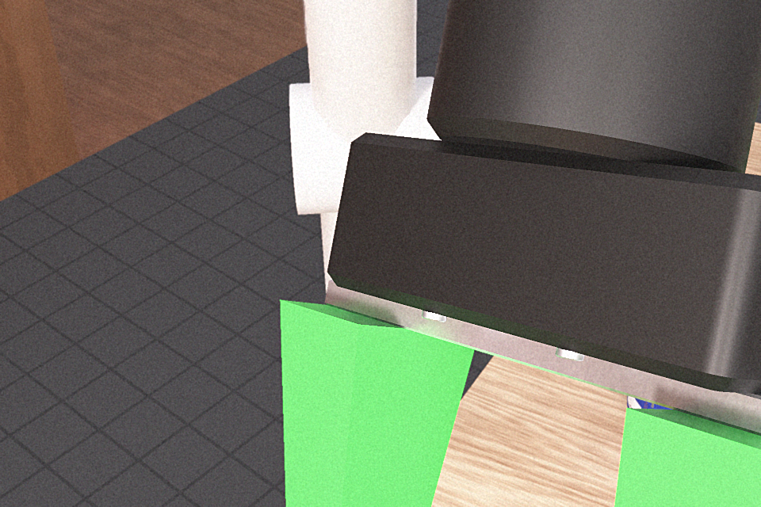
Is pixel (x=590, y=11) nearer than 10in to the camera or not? Yep.
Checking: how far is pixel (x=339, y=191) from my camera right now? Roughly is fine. That's 18in.
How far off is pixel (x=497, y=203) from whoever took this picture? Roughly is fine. 8in from the camera.
